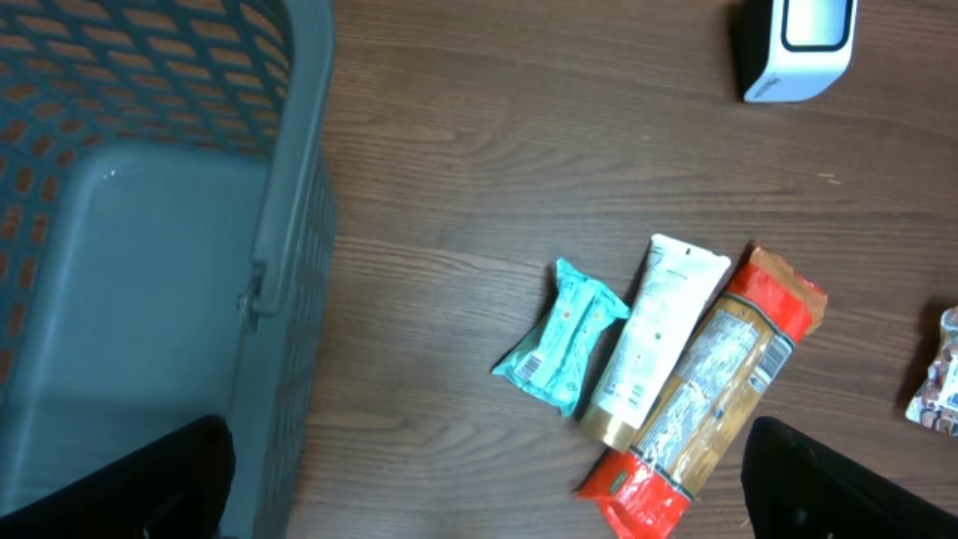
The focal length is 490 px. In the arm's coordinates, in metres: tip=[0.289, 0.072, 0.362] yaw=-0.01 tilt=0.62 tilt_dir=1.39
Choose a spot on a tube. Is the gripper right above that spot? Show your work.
Tube: at (686, 268)
Going straight down, the gripper lands at: (434, 365)
Offset right in the image ≈ 0.239 m
Offset up in the image ≈ 0.092 m
Image right, in the arm's axes = (cos(yaw), sin(yaw)) = (cos(-0.01), sin(-0.01)) = (1.000, -0.010)
Image up, in the arm's axes = (-sin(yaw), cos(yaw)) = (0.010, 1.000)
Move = offset right · image right + offset up · image up = 0.239 · (1.000, -0.010) + 0.092 · (0.010, 1.000) = (0.240, 0.090) m
Target = tip + move = (0.289, 0.072) + (0.240, 0.090) = (0.529, 0.162) m
Length of the move = √(0.240² + 0.090²) = 0.256 m
Lined up (within 0.02 m)? 0.256 ≥ 0.02, so no
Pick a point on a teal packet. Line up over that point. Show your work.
Teal packet: at (544, 366)
Going straight down, the gripper lands at: (434, 365)
Offset right in the image ≈ 0.098 m
Offset up in the image ≈ 0.001 m
Image right, in the arm's axes = (cos(yaw), sin(yaw)) = (cos(-0.01), sin(-0.01)) = (1.000, -0.010)
Image up, in the arm's axes = (-sin(yaw), cos(yaw)) = (0.010, 1.000)
Move = offset right · image right + offset up · image up = 0.098 · (1.000, -0.010) + 0.001 · (0.010, 1.000) = (0.098, 0.000) m
Target = tip + move = (0.289, 0.072) + (0.098, 0.000) = (0.387, 0.072) m
Length of the move = √(0.098² + 0.000²) = 0.098 m
Already lined up (within 0.02 m)? 0.098 ≥ 0.02, so no
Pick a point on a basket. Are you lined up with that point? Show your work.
Basket: at (168, 225)
Going straight down, the gripper lands at: (434, 365)
Offset right in the image ≈ -0.242 m
Offset up in the image ≈ 0.125 m
Image right, in the arm's axes = (cos(yaw), sin(yaw)) = (cos(-0.01), sin(-0.01)) = (1.000, -0.010)
Image up, in the arm's axes = (-sin(yaw), cos(yaw)) = (0.010, 1.000)
Move = offset right · image right + offset up · image up = -0.242 · (1.000, -0.010) + 0.125 · (0.010, 1.000) = (-0.241, 0.127) m
Target = tip + move = (0.289, 0.072) + (-0.241, 0.127) = (0.048, 0.199) m
Length of the move = √((-0.241)² + 0.127²) = 0.272 m
Lined up (within 0.02 m)? 0.272 ≥ 0.02, so no
